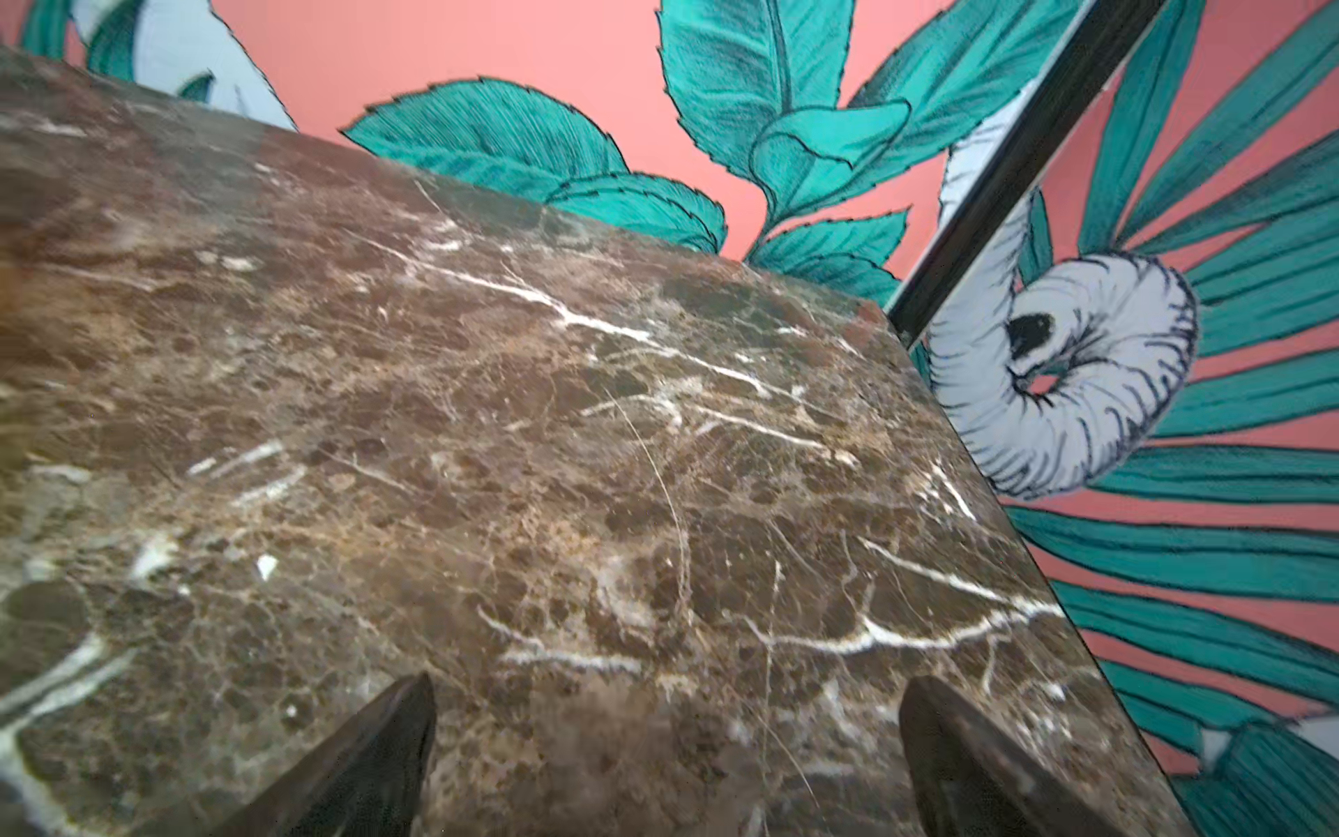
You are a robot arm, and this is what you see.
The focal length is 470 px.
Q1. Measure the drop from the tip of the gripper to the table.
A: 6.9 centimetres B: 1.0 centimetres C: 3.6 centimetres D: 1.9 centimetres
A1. A

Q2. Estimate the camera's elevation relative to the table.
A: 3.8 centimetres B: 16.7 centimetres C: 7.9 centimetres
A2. B

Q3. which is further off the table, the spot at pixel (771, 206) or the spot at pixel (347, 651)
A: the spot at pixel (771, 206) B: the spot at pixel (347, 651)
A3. A

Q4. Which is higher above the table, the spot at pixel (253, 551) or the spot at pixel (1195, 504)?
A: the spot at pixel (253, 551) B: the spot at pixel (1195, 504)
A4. B

